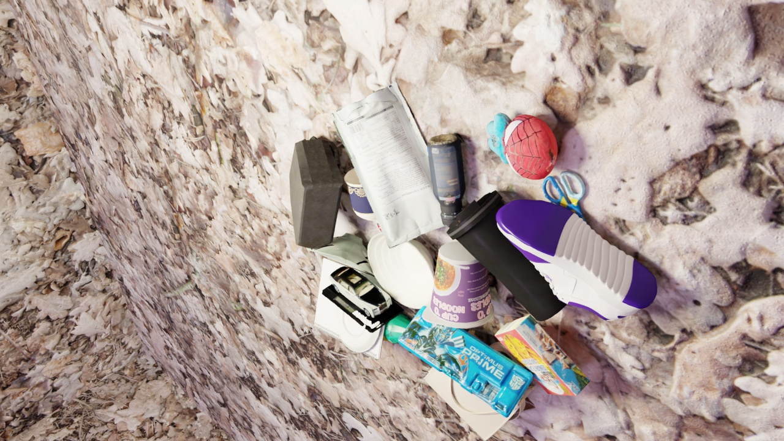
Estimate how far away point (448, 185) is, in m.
0.92
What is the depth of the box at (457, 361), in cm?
106.4
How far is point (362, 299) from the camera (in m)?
1.17
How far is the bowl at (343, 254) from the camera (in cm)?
123.8
